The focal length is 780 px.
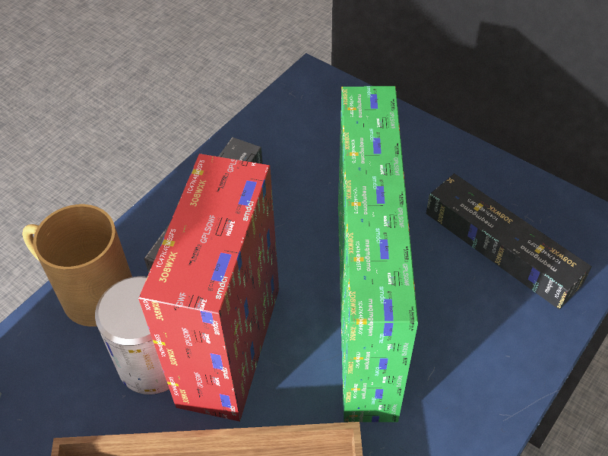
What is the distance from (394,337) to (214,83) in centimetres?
173.0

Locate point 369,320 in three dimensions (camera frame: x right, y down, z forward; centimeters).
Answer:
(5.1, 7.2, 61.3)

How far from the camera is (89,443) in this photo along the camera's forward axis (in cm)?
71.8

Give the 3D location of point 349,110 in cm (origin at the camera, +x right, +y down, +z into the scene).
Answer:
(4.4, -11.3, 75.3)

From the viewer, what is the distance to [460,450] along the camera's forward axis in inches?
29.45

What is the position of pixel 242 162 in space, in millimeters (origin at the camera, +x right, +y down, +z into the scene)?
(-54, -59, 699)

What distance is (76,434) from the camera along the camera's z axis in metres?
0.76

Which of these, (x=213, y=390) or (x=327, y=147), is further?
(x=327, y=147)

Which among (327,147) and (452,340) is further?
(327,147)

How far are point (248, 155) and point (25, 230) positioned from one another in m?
0.27

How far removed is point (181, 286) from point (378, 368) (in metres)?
0.18

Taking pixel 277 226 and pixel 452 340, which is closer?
pixel 452 340

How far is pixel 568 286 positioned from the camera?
2.667 ft

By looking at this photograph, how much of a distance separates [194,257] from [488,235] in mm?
363

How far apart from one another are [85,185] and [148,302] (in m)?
1.49

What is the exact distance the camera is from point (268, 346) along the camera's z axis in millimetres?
818

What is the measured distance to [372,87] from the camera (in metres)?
0.77

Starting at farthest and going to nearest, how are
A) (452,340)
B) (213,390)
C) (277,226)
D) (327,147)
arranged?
(327,147) > (277,226) > (452,340) > (213,390)

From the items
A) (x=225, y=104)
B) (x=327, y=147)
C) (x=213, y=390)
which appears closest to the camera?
(x=213, y=390)

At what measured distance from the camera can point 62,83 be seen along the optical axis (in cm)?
226.6

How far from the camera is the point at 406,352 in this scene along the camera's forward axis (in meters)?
0.65

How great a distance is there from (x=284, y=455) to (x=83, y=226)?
1.030 ft

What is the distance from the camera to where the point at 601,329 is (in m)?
1.22
